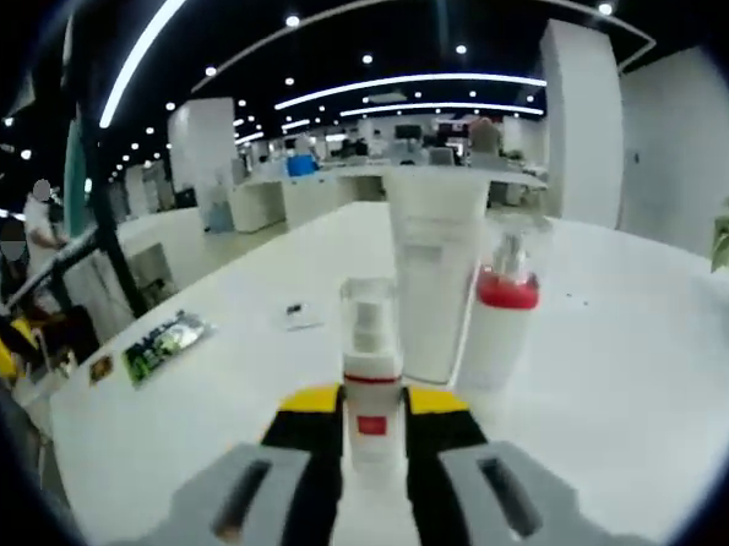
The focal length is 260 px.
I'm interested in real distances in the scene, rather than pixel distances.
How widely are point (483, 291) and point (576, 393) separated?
17.9cm

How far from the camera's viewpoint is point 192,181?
3.407 meters

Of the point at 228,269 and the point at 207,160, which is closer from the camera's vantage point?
the point at 228,269

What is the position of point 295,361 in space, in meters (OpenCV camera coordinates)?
(-0.076, 0.097, 0.263)

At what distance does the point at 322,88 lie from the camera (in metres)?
4.299

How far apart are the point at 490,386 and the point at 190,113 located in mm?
4937

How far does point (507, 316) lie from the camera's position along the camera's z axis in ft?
0.412

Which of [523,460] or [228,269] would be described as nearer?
[523,460]

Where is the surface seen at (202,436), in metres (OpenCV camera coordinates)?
(-0.153, 0.152, 0.168)

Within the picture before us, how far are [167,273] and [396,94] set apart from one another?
18.186 feet

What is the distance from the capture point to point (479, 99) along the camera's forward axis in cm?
429.1

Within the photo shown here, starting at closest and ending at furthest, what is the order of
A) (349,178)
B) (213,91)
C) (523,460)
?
(523,460) < (349,178) < (213,91)

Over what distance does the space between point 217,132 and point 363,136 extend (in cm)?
314.0

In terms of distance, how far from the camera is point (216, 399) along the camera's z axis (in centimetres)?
21.0

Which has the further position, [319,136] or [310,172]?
[319,136]

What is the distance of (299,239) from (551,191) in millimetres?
2606

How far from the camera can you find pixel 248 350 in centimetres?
28.0

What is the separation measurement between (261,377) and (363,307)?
0.671 ft

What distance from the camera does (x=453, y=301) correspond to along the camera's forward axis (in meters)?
0.147

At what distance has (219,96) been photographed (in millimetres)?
3401

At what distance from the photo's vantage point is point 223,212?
3.595 meters

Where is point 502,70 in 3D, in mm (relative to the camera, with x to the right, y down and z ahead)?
(2377, -3568, 2928)

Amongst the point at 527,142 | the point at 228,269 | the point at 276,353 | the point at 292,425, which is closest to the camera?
the point at 292,425
